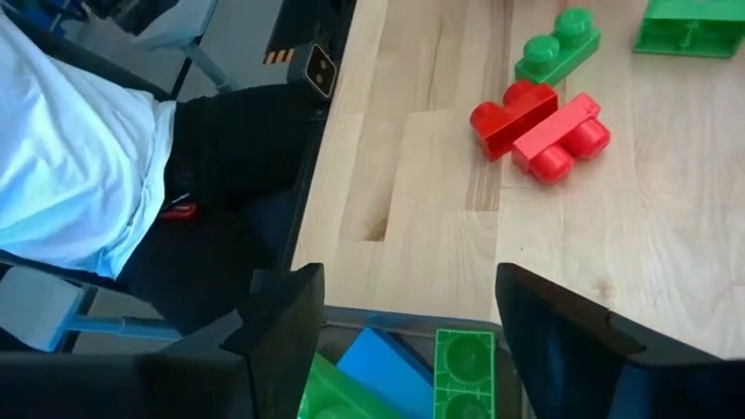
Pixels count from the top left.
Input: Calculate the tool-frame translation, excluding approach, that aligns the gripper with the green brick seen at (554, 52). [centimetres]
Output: In the gripper's frame, pointing the fingers straight at the green brick seen at (554, 52) calls for a shift of 12.8 centimetres right and 6.9 centimetres up.
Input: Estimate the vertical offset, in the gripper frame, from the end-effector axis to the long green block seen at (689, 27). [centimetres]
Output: The up/down move of the end effector in its own frame that lines it up with the long green block seen at (689, 27) is 8.5 centimetres up.
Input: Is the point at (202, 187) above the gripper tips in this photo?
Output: Yes.
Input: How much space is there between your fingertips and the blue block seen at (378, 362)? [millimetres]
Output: Looks like 171 millimetres.
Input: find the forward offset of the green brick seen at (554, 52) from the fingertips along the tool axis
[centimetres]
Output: Around 22.2 centimetres to go.
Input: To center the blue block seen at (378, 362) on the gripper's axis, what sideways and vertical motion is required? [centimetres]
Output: Aligning the claw with the blue block seen at (378, 362) in the gripper's frame takes 0.8 centimetres left and 13.1 centimetres down.
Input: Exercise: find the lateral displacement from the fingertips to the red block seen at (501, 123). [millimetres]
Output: For the red block seen at (501, 123): 86 millimetres right.
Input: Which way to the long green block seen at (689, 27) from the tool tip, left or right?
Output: Confirmed: right.
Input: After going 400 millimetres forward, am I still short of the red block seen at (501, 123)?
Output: No
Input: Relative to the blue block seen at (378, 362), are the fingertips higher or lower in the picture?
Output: The fingertips are higher in the picture.
